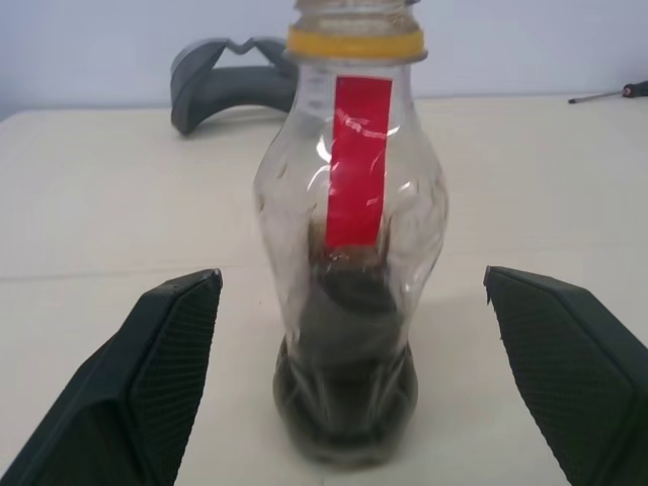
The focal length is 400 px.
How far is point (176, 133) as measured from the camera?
1.492 feet

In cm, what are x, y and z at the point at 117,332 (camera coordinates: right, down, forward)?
(-3.4, 1.5, 6.5)

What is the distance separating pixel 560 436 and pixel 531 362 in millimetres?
14

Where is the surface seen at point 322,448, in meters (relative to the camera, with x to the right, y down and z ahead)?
(0.000, 0.070, 0.136)

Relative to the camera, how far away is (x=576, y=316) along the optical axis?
0.224ft

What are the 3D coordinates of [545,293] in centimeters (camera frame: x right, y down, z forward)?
(4.3, 0.9, 7.7)

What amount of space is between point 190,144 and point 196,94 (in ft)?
0.194

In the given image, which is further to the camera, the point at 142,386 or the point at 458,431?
the point at 458,431

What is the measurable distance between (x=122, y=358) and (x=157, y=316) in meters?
0.010

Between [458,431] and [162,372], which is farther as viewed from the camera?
[458,431]

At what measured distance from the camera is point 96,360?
0.060 metres

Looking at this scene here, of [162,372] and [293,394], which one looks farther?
[293,394]

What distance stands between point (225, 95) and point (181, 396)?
0.453 m

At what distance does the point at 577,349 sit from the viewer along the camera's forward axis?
67mm

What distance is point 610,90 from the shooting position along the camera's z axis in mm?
591

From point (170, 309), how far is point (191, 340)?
0.41 inches

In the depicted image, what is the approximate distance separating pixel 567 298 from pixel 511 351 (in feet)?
0.069

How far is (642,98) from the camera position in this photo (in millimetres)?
566

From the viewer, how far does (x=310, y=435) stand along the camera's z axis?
5.35 inches

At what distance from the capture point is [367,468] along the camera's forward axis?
14.9cm

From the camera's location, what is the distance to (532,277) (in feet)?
0.281
